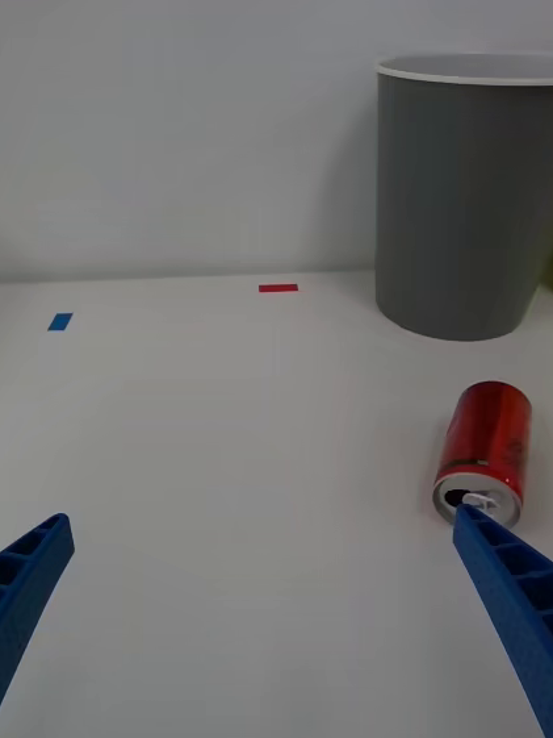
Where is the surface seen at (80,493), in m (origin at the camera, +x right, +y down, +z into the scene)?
(-0.136, 0.087, 0.354)

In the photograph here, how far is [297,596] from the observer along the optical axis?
29.3 centimetres

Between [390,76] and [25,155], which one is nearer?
[390,76]

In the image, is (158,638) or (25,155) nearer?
(158,638)

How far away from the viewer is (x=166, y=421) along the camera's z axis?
0.416 metres

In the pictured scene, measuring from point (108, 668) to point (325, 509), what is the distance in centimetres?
15.7

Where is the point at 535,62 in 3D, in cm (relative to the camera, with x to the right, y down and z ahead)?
(24.8, -29.3, 49.9)

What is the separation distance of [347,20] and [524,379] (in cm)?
37.7

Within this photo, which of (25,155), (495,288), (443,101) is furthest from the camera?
(25,155)

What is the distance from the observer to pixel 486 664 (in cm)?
26.0

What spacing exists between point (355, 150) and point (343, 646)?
19.24 inches

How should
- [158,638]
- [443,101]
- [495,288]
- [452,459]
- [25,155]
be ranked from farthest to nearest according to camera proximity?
[25,155] > [495,288] > [443,101] > [452,459] > [158,638]

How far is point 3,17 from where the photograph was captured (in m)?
0.481

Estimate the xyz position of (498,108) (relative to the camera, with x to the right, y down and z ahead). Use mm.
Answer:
(159, -187, 374)

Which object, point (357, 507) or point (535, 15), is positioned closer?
point (357, 507)

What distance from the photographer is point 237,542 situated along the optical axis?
12.66 inches

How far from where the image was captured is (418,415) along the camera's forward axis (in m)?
0.420

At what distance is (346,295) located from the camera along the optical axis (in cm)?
59.3

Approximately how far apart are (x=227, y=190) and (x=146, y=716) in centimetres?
50.2

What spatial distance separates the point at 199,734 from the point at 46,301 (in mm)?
489

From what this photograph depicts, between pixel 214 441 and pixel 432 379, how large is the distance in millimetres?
201

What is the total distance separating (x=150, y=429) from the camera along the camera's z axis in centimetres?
40.7

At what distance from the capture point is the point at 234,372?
0.471 m
